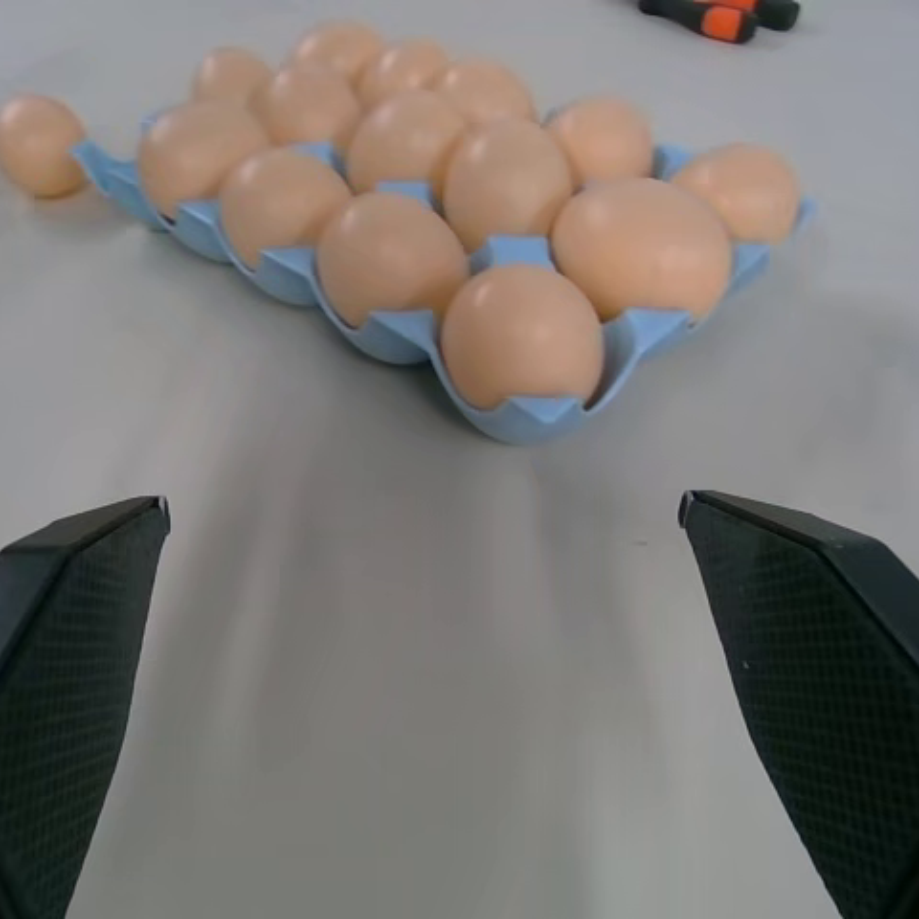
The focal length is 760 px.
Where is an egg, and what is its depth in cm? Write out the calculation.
Position in the image: (634, 240)
Edges: (552, 250), (730, 246)
Size in the image = sqrt((730 - 552)^2 + (250 - 246)^2) = 178 px
Physical size ≈ 4.7 cm
Depth = focal length * physical size / size in the image = 760 * 4.7 / 178 = 20.1 cm
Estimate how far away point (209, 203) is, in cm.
25.1
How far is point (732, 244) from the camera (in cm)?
22.5
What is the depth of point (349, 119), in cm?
28.0
